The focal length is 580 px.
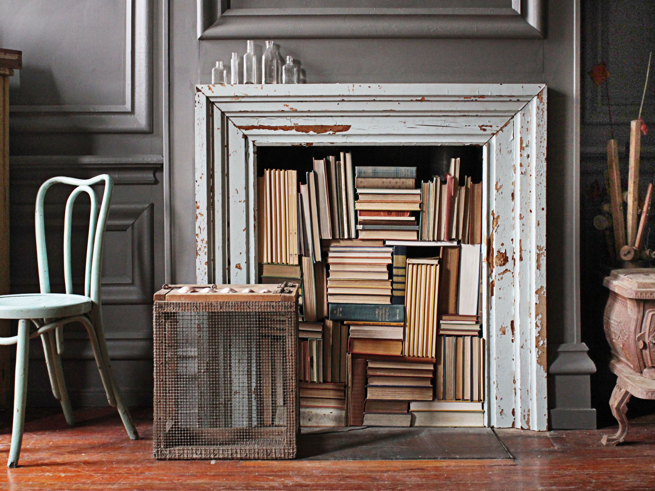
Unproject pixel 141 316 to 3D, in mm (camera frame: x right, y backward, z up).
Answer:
(-781, -2407, -299)

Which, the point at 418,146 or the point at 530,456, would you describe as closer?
the point at 530,456

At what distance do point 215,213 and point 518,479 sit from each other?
143 cm

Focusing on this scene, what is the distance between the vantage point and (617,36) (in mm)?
2434

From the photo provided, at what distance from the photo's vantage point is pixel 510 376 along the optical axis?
2.27 meters

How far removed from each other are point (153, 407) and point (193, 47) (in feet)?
4.71

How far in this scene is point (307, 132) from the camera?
2.27 m

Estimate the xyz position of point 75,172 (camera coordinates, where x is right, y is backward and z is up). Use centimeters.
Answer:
(-104, -237, 30)

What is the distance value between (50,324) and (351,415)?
1.16m

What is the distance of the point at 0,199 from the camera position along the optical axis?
2.27 metres

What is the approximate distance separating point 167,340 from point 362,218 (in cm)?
88

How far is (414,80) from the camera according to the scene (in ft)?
7.46

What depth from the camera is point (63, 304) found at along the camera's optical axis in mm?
1882

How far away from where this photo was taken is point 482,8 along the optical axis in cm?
228

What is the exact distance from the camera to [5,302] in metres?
1.91

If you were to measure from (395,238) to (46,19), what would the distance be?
170cm

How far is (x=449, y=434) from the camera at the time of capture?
219cm

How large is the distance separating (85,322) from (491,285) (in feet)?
4.99

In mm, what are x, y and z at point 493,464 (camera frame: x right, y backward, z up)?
(545, -1909, -720)

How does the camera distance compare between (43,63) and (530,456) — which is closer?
(530,456)
